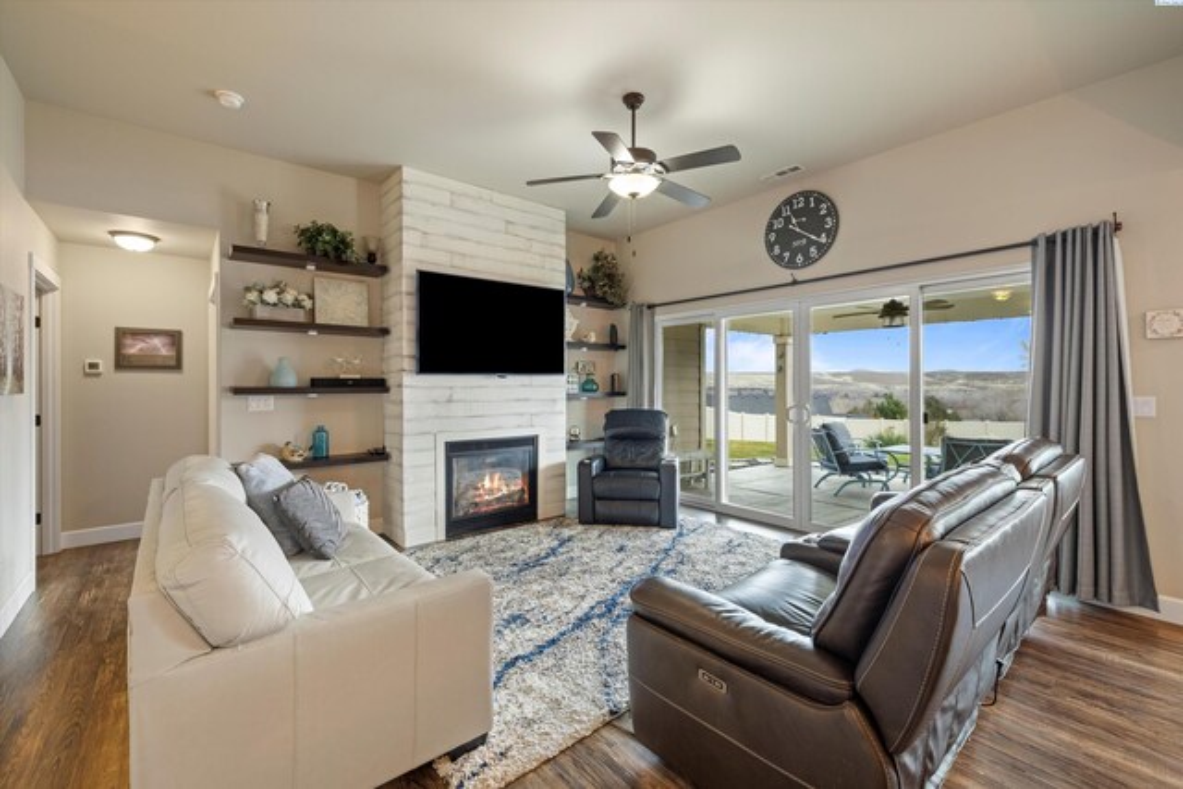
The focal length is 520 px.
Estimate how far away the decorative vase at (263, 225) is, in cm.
381.4
